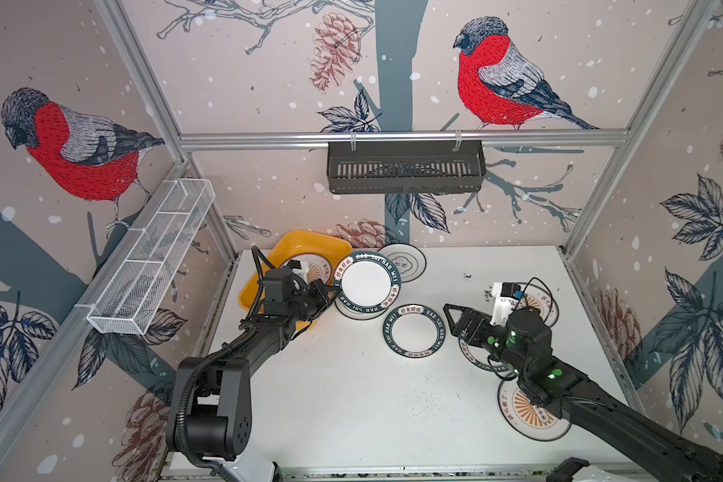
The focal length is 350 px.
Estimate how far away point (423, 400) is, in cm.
89.6
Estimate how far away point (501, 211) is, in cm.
115.8
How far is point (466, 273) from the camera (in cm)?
116.4
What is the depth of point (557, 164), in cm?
102.4
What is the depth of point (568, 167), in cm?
103.8
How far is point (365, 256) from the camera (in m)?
0.960
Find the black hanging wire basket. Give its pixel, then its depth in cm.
(459, 166), 95.7 cm
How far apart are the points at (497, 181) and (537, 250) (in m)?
0.306
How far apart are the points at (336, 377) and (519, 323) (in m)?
0.523
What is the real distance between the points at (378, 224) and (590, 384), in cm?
80.2
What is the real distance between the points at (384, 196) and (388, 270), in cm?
28.6
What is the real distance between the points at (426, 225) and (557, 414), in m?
0.766
